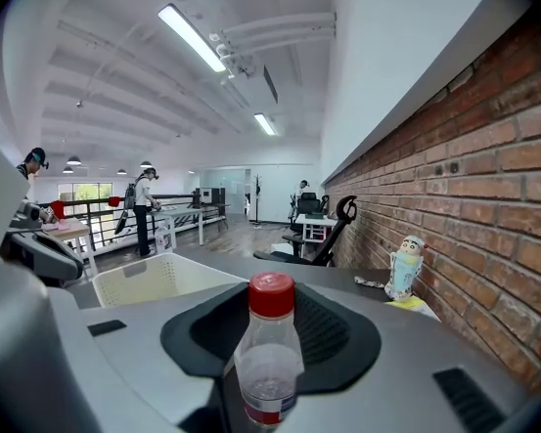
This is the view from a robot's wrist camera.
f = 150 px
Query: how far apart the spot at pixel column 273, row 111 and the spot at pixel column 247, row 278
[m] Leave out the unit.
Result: 4.029
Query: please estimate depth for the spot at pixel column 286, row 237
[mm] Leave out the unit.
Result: 1586
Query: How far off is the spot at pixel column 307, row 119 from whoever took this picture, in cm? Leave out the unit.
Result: 355.7
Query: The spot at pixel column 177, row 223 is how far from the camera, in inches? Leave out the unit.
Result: 167.1
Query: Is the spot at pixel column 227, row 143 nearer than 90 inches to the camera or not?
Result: No
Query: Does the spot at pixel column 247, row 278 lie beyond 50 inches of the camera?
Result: No
